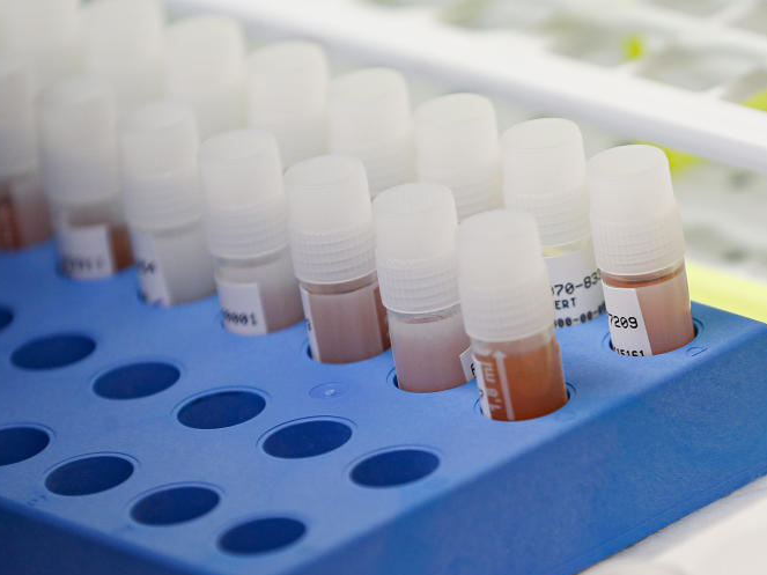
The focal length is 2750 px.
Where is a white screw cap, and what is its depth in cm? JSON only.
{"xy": [330, 220], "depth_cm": 39.9}
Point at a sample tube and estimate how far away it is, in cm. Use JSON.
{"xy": [639, 251], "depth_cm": 38.9}
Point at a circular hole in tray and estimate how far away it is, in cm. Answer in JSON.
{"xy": [307, 439], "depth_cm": 39.6}
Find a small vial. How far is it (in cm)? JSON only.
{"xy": [509, 315], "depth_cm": 37.6}
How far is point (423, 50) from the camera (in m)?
0.486
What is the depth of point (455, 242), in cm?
38.7
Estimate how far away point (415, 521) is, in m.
0.365
